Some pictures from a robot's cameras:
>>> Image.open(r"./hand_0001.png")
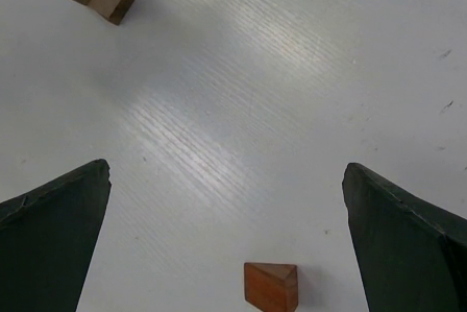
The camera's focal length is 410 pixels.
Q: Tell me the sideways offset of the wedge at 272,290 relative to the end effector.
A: Centering the tool tip on the wedge at 272,290 calls for a sideways translation of 2.8 cm to the right.
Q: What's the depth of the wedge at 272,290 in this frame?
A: The distance from the camera to the wedge at 272,290 is 28.2 cm.
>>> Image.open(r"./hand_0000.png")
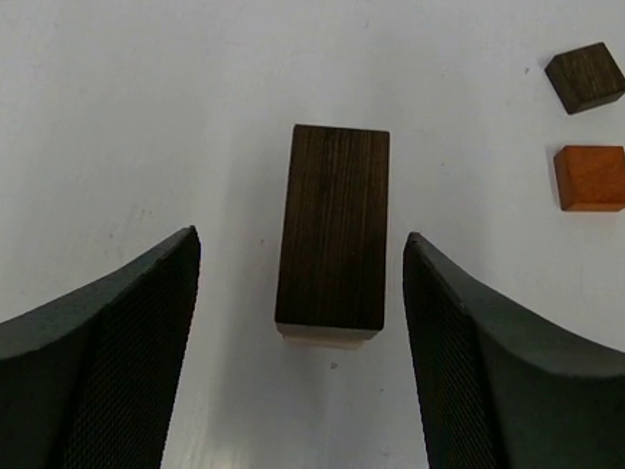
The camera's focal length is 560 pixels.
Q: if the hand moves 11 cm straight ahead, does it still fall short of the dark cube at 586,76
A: Yep.
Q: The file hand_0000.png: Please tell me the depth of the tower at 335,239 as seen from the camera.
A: The distance between the camera and the tower at 335,239 comes out to 15.8 cm.
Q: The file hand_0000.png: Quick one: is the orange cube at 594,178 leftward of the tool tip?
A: Nope.
